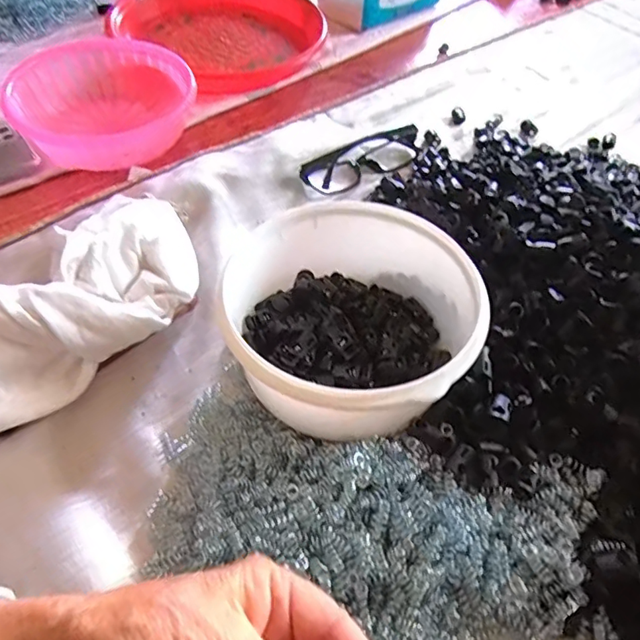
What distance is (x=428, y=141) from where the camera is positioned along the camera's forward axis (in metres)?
0.543

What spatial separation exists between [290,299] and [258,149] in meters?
0.208

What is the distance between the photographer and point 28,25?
0.736 metres

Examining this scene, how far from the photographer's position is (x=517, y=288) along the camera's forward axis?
359mm

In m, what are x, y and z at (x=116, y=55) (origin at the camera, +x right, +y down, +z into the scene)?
(-0.229, -0.298, 0.580)

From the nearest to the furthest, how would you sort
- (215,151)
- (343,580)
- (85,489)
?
(343,580), (85,489), (215,151)

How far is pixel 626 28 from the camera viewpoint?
0.742 m

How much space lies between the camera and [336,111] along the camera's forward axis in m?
0.580

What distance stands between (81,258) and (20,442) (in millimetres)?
126

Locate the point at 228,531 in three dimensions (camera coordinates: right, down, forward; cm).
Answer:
(-5.2, 11.9, 29.0)

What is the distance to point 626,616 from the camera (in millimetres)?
283

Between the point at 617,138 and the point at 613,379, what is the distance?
0.386 m

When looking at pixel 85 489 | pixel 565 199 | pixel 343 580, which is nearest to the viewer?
pixel 343 580

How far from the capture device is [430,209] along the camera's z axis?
428mm

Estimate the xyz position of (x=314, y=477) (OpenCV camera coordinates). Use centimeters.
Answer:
(-0.3, 9.3, 30.5)

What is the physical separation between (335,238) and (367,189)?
133 millimetres

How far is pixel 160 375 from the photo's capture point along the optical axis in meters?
0.365

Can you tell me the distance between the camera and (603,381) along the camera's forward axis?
306mm

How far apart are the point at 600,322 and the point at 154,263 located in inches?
11.82

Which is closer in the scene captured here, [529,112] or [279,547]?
[279,547]

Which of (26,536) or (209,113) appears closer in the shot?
(26,536)

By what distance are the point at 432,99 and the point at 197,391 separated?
449 millimetres

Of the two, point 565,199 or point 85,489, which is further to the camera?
point 565,199
